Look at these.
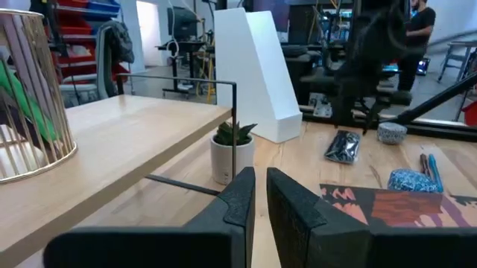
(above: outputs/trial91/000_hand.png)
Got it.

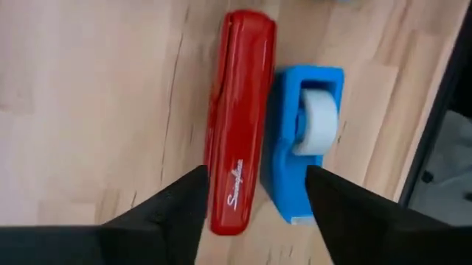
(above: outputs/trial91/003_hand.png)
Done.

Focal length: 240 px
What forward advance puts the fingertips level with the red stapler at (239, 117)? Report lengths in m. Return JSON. {"estimate_m": 0.061}
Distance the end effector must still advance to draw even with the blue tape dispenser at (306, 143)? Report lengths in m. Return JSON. {"estimate_m": 0.064}
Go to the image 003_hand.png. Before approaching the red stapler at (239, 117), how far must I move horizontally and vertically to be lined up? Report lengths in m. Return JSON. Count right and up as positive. {"right_m": -0.010, "up_m": 0.011}
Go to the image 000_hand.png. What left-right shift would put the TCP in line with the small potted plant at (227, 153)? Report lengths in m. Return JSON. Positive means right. {"right_m": -0.032}
